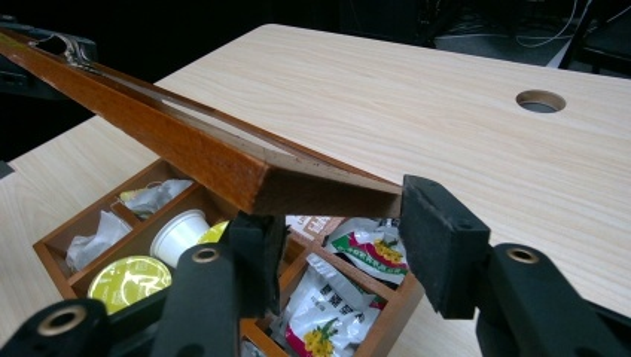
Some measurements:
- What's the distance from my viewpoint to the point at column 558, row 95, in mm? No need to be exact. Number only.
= 375
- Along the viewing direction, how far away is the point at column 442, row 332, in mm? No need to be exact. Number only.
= 215
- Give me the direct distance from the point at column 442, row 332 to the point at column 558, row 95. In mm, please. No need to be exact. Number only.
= 324
